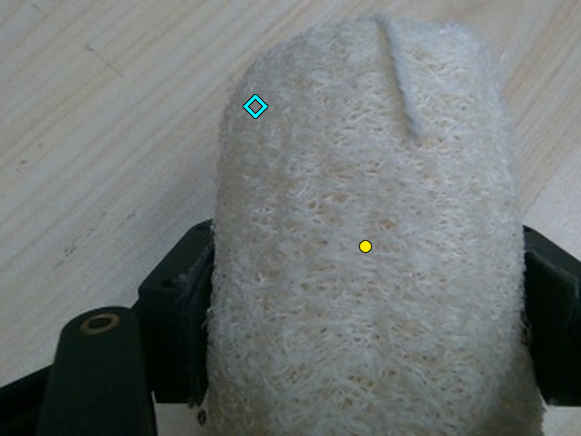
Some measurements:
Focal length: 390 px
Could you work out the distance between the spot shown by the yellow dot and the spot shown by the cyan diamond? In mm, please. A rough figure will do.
35
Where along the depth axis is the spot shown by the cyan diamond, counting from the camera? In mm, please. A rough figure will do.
76
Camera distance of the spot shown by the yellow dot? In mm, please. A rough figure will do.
62
